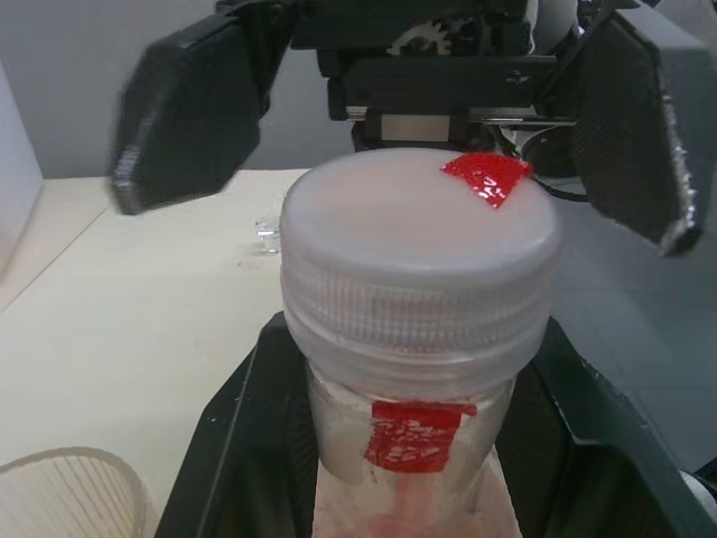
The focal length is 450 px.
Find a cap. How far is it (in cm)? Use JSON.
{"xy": [382, 324], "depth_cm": 5.1}
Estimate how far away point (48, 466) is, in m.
0.144
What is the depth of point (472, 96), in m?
0.110
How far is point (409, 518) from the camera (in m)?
0.071
